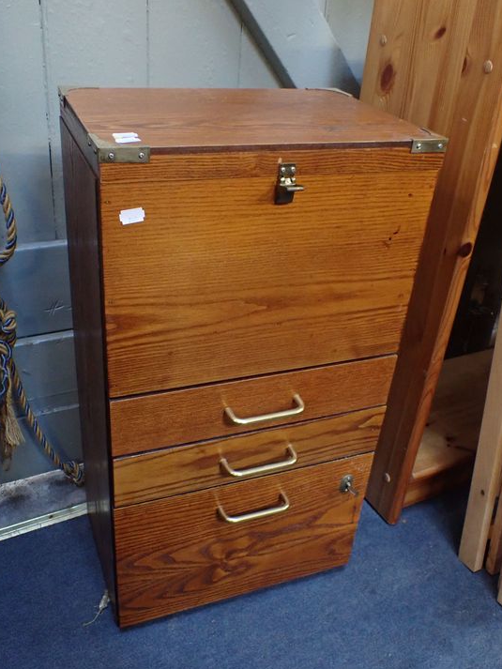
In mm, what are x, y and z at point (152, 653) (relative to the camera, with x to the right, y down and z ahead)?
(-176, 571, 1134)

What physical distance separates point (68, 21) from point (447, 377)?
1.24 m

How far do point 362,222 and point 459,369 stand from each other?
3.28 ft

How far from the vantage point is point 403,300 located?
101 cm

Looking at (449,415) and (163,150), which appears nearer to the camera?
(163,150)

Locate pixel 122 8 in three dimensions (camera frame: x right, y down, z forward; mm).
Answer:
(-225, -570, 1127)

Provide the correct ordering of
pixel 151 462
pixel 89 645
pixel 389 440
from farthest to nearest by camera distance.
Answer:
pixel 389 440 → pixel 89 645 → pixel 151 462

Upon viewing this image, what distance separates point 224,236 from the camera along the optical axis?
819 mm

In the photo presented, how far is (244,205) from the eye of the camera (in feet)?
2.65

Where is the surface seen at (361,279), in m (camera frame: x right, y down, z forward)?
(0.16, -0.08, 0.95)

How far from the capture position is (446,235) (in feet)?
3.79

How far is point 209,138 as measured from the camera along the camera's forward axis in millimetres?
787

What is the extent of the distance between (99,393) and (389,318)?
47 cm

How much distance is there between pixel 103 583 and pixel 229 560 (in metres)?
0.28

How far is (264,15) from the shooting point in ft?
3.96

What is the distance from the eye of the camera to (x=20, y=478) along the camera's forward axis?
1462 millimetres

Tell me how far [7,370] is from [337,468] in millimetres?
662

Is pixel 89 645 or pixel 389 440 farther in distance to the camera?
pixel 389 440

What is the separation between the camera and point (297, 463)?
110 cm

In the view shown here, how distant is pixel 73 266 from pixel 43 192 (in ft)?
0.75

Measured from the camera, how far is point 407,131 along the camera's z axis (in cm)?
90

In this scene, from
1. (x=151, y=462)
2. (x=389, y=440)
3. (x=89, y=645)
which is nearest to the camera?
(x=151, y=462)
